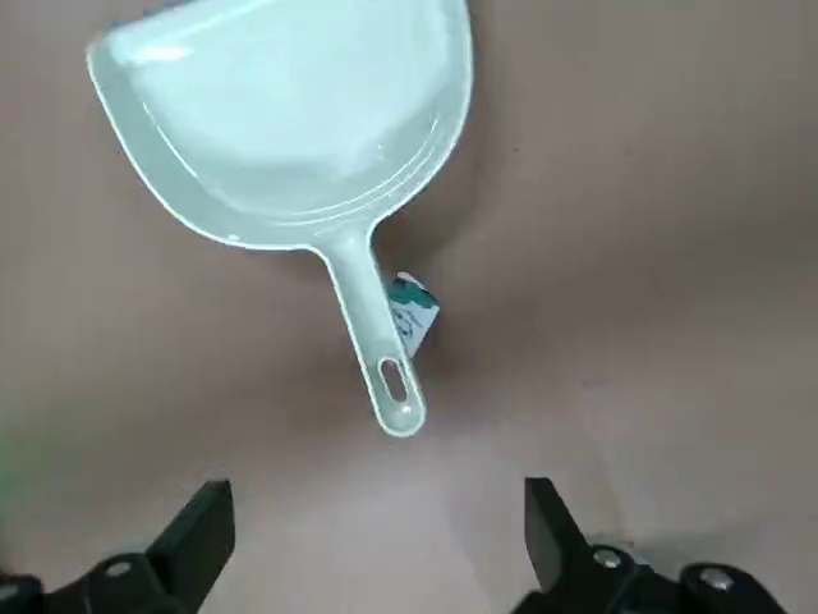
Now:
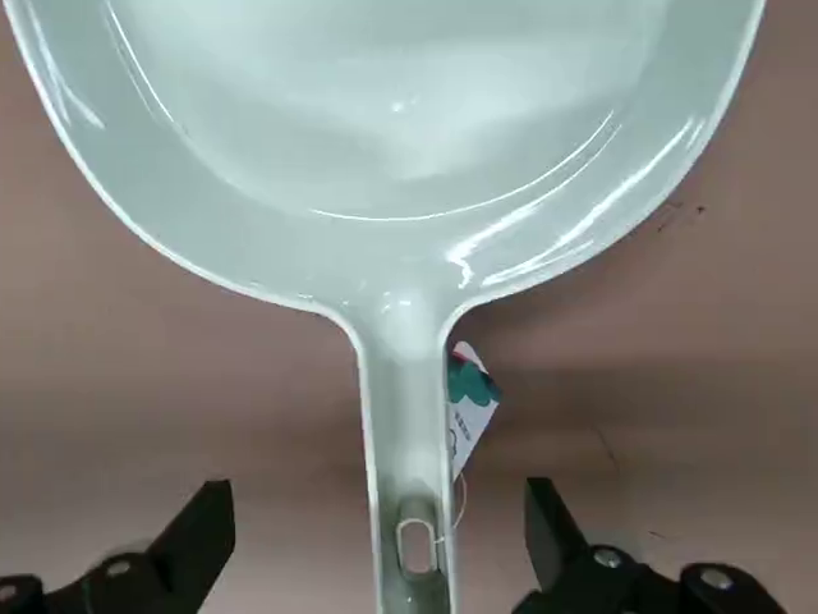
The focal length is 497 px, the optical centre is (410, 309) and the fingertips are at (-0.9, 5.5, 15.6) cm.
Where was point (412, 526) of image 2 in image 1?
[386, 363]
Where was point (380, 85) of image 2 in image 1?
[312, 132]
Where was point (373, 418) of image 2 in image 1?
[344, 301]
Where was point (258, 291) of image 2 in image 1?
[262, 246]
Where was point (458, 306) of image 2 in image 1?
[375, 219]
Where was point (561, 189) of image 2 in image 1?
[422, 165]
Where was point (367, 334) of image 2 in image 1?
[328, 250]
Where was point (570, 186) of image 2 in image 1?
[426, 162]
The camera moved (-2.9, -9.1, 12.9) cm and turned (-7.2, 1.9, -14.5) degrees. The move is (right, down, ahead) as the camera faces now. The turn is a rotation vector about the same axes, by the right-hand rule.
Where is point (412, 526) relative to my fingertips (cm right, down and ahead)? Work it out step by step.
In image 1: (386, 363)
Lens distortion: small
Without the rotation = (386, 363) rotated by (7.2, -1.9, 14.5) degrees = (365, 291)
Disparity in y = 291 - 526 = -235 px
Pixels from centre = 291 - 309 = -18 px
Depth = (focal length · move down - pixels from centre · move ahead) / disparity = (497 · (-9.1) - (-18) · 12.9) / (-235) = (-4522.7 - (-232.2)) / (-235) = -4290.5 / (-235) = 18.3 cm
Right of the camera = (x - centre x) · depth / focal length = (412 - 410) · 18.3 / 497 = 0.1 cm
Down from the camera = (y - centre y) · depth / focal length = (526 - 309) · 18.3 / 497 = 8.0 cm
Offset = (right, down, depth) - fingertips = (0.1, 8.0, 18.3) - (-0.9, 5.5, 15.6) = (1.0, 2.5, 2.7) cm
Is that point where the fingertips would close? no
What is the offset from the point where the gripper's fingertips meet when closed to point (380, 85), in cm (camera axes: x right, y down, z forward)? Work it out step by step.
In image 1: (312, 132)
Lens distortion: small
Without the rotation = (312, 132) rotated by (7.2, -1.9, 14.5) degrees = (348, 34)
Disparity in y = 34 - 85 = -51 px
Pixels from centre = 34 - 309 = -275 px
Depth = (focal length · move down - pixels from centre · move ahead) / disparity = (497 · (-9.1) - (-275) · 12.9) / (-51) = (-4522.7 - (-3547.5)) / (-51) = -975.2 / (-51) = 19.1 cm
Right of the camera = (x - centre x) · depth / focal length = (380 - 410) · 19.1 / 497 = -1.2 cm
Down from the camera = (y - centre y) · depth / focal length = (85 - 309) · 19.1 / 497 = -8.6 cm
Offset = (right, down, depth) - fingertips = (-1.2, -8.6, 19.1) - (-0.9, 5.5, 15.6) = (-0.3, -14.1, 3.5) cm
Is that point where the fingertips would close? no
